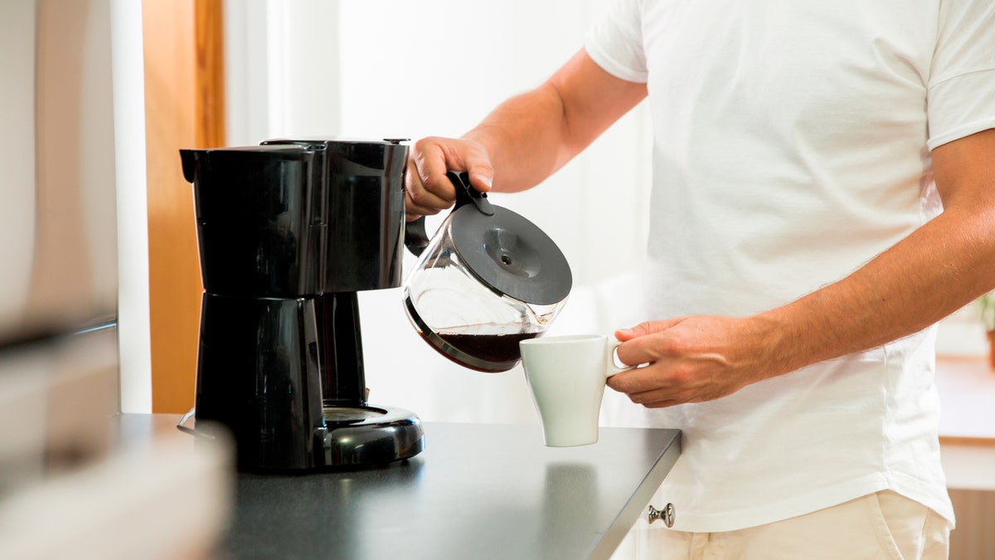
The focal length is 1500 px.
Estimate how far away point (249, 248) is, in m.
1.312
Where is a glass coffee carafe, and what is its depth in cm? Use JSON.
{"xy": [483, 281], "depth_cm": 130.8}
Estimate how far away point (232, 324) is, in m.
1.320
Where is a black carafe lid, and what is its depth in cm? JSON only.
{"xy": [507, 249], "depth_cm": 137.0}
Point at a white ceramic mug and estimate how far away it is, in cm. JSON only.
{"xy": [569, 384], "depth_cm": 132.0}
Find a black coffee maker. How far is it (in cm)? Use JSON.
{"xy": [297, 298], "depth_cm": 131.6}
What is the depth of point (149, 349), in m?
1.739
